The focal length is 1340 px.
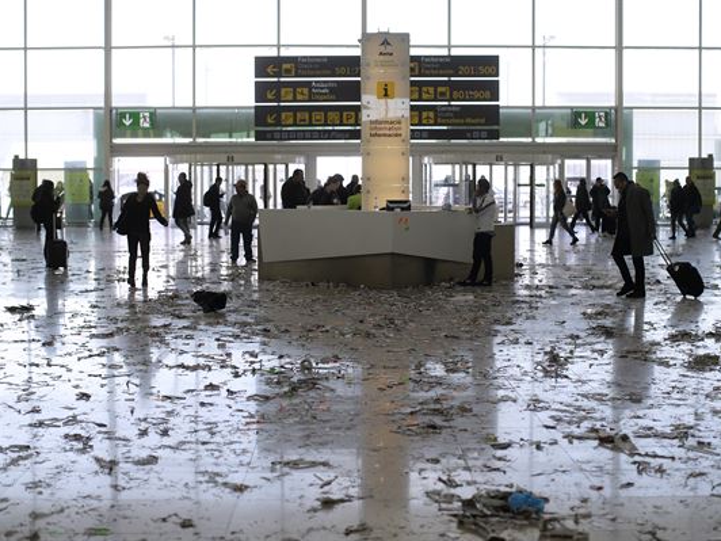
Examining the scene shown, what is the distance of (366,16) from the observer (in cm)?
4369

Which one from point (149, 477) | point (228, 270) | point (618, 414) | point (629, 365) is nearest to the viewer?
point (149, 477)

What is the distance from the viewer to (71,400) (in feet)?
29.8

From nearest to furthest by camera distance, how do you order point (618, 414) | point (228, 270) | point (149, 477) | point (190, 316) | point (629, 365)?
1. point (149, 477)
2. point (618, 414)
3. point (629, 365)
4. point (190, 316)
5. point (228, 270)

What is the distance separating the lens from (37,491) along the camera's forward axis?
655 centimetres

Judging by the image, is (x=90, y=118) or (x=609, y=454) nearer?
(x=609, y=454)

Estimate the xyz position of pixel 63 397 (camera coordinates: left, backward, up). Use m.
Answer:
(2.05, -9.21, -0.88)

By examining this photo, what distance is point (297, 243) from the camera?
1980 centimetres

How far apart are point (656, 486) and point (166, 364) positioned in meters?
5.21

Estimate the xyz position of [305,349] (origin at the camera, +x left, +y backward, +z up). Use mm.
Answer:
(482, -11744, -690)

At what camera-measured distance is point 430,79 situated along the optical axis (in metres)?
37.9

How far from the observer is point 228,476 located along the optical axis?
6.84 metres

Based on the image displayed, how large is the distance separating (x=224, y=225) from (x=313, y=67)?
376 inches

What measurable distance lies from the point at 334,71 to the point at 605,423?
30022 mm

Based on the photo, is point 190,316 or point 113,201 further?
point 113,201

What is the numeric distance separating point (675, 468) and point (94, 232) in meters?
34.1

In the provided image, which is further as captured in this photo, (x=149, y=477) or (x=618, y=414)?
(x=618, y=414)

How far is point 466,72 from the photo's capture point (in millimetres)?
37832

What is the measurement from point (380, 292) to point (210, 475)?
1120cm

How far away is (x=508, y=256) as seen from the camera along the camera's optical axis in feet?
66.0

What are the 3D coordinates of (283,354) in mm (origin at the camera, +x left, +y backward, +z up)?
(650, -11354, -713)

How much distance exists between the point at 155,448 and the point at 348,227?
11.6 meters

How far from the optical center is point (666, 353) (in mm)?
11489
